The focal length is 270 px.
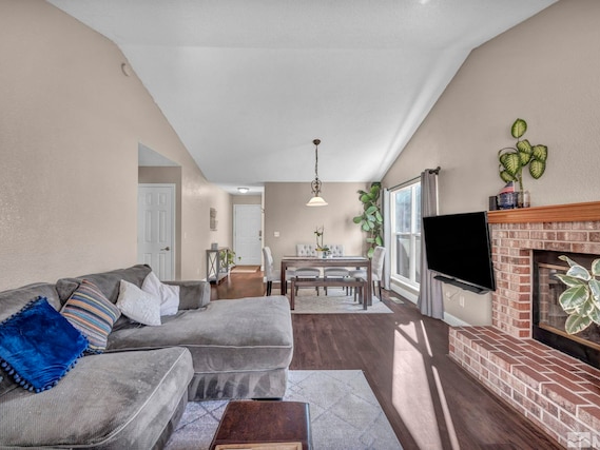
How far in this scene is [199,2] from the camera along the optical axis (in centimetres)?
218

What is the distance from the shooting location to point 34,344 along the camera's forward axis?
1349 mm

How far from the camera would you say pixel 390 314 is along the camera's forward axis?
391cm

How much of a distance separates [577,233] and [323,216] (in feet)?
15.2

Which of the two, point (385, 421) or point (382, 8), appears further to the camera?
point (382, 8)

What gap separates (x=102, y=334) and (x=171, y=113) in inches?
127

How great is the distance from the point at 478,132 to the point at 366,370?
2.70 m

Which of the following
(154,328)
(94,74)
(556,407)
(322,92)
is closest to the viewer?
(556,407)

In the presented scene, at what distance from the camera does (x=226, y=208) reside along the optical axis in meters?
8.19

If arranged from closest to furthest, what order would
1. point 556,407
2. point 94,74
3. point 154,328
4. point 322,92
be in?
point 556,407, point 154,328, point 94,74, point 322,92

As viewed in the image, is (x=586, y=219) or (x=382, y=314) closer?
(x=586, y=219)

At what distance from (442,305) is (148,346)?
3.42 meters

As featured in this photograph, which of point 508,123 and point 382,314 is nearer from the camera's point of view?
point 508,123

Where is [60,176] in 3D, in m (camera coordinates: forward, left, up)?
(2.23, 1.99, 0.40)

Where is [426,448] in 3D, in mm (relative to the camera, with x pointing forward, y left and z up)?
(1545, -707, -1251)

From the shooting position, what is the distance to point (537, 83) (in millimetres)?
2333

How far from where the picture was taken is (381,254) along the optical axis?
472 centimetres

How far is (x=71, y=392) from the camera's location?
1235 millimetres

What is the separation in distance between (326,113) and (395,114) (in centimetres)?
101

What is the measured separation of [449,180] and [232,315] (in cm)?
306

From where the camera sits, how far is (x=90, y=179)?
2.54 metres

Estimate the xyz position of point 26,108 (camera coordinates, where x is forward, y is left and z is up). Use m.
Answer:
(1.96, 2.00, 0.86)

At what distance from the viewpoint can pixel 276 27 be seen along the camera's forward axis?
2517mm
